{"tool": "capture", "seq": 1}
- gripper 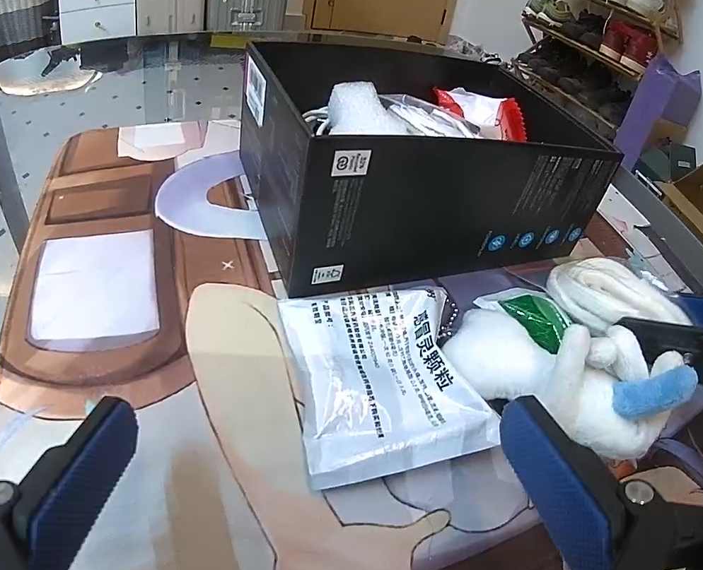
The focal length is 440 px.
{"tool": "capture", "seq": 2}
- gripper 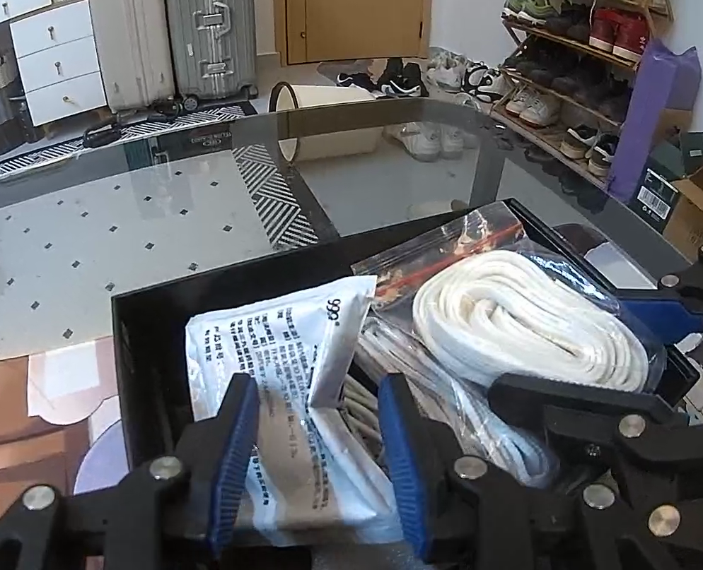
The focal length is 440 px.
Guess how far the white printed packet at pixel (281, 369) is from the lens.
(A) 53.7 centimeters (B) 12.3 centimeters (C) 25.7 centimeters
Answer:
B
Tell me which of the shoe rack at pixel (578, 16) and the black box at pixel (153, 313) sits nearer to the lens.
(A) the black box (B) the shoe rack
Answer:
A
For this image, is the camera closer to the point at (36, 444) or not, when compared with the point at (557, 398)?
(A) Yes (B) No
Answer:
B
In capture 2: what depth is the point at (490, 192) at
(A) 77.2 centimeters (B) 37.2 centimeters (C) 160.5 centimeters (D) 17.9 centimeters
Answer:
B
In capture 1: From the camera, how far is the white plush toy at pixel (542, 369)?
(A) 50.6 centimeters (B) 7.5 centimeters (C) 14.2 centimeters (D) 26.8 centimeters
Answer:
C
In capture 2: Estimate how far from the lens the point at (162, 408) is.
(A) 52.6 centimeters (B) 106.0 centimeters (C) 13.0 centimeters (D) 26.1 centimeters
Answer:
C
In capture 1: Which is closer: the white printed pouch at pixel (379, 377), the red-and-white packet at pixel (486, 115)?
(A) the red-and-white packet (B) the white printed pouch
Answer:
B
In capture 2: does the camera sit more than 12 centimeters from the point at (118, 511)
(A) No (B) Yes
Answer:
A
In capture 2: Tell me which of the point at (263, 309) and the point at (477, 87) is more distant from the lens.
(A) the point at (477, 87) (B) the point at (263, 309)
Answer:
A
